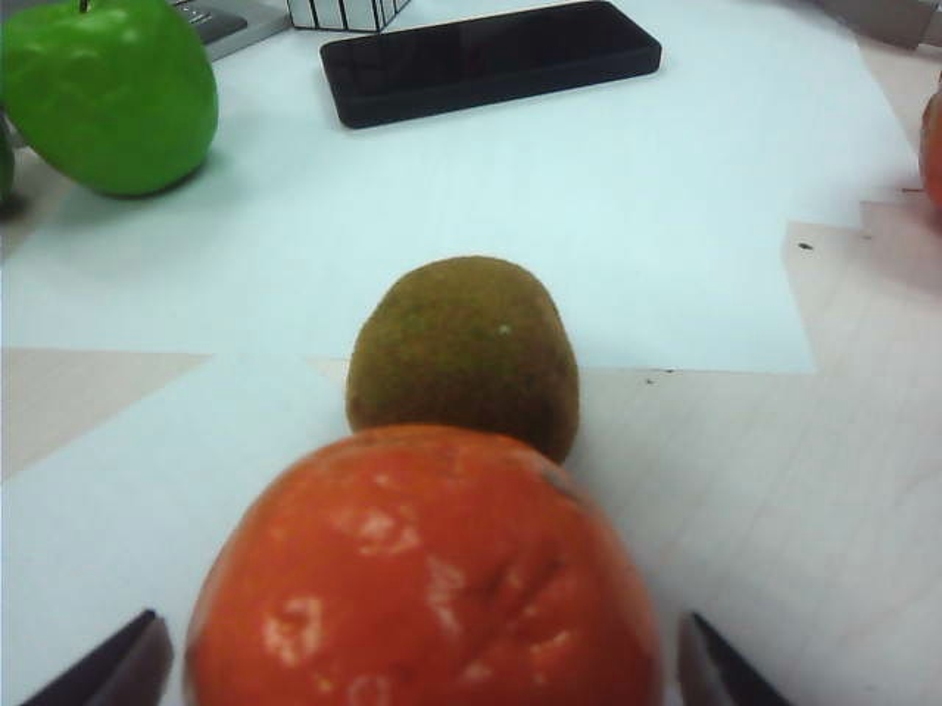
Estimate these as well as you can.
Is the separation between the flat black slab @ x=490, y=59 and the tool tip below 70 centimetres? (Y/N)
Y
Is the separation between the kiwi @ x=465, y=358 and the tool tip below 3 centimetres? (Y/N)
N
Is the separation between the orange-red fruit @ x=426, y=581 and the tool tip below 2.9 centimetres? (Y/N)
Y
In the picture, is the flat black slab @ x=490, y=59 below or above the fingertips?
above
